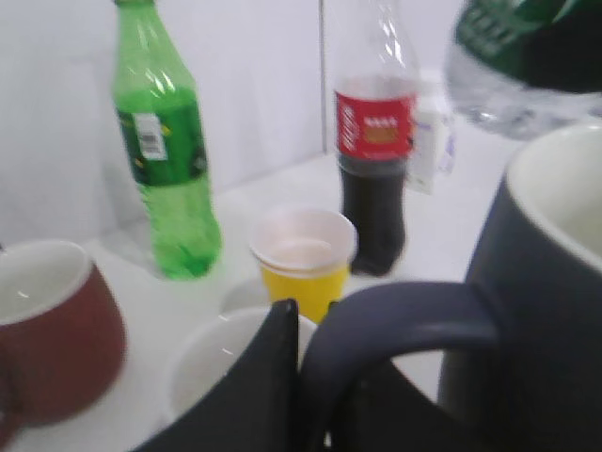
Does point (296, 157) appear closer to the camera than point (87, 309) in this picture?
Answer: No
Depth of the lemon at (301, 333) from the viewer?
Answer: No lemon visible
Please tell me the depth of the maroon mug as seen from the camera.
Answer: 26.1 cm
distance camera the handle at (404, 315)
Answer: 8.0 cm
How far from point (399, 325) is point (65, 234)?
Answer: 44.7 cm
